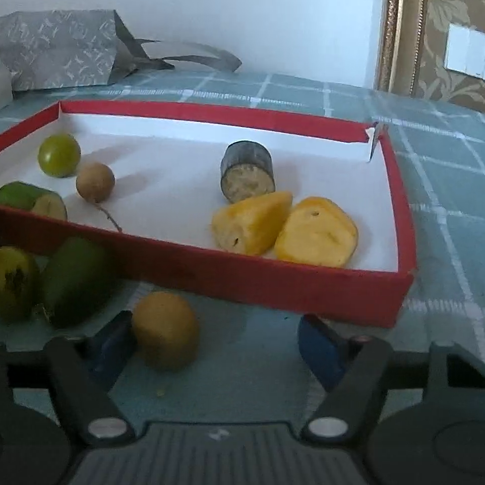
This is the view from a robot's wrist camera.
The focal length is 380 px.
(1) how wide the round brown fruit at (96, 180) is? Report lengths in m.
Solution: ~0.03 metres
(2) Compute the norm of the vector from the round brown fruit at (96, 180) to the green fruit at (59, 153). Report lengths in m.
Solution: ~0.05 metres
